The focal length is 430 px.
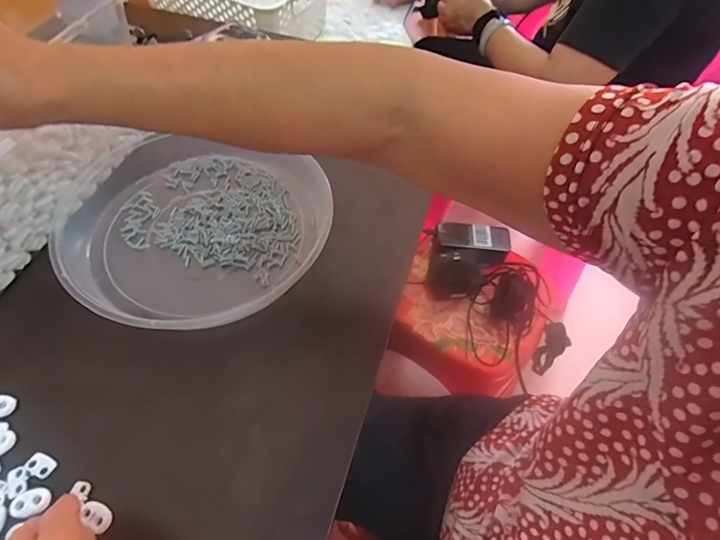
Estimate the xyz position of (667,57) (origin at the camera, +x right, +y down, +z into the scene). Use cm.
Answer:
(67.3, -46.5, 93.5)

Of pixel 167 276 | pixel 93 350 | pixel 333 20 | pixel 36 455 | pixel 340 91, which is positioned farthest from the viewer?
pixel 333 20

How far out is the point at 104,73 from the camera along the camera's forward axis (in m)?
0.231

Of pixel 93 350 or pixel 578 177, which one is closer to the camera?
pixel 578 177

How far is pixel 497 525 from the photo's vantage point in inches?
12.79

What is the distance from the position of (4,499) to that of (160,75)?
11.32 inches

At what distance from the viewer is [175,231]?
0.406 meters

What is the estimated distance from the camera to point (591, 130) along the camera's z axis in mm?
189

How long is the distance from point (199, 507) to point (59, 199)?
300mm

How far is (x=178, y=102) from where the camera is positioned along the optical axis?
9.65 inches

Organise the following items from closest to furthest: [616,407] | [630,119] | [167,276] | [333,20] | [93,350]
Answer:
[630,119], [616,407], [93,350], [167,276], [333,20]

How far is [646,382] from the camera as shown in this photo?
7.62 inches

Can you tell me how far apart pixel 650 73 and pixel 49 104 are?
1.164m

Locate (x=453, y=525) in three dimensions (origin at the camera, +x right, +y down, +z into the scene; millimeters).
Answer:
(80, 217, 363)

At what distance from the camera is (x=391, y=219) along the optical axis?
1.323ft

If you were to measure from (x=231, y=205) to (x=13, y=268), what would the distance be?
7.58 inches

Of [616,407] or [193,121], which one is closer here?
[616,407]

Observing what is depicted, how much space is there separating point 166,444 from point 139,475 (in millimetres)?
24

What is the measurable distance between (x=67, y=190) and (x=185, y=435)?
0.263 m

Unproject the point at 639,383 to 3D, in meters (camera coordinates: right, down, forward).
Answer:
(0.128, 0.052, 0.196)

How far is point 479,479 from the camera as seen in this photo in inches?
14.68

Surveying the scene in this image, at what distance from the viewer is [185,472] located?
294 mm
